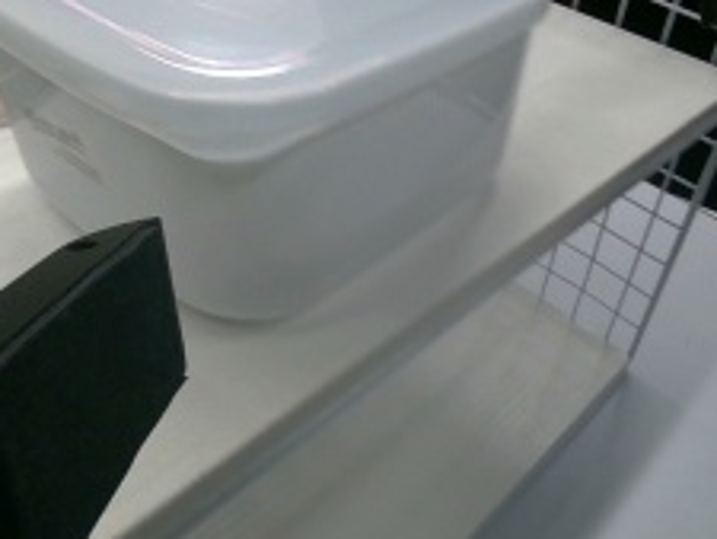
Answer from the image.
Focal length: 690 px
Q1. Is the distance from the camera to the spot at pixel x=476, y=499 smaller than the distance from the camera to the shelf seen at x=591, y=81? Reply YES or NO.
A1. NO

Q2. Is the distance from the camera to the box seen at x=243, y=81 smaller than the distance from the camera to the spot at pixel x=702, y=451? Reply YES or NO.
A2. YES

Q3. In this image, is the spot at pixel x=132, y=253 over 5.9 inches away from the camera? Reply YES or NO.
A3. NO

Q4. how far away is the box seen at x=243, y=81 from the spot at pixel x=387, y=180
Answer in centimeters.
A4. roughly 4.8 centimeters

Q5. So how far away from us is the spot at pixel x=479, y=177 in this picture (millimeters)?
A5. roughly 205 millimeters

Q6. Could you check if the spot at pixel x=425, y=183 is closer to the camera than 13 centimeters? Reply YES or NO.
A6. NO

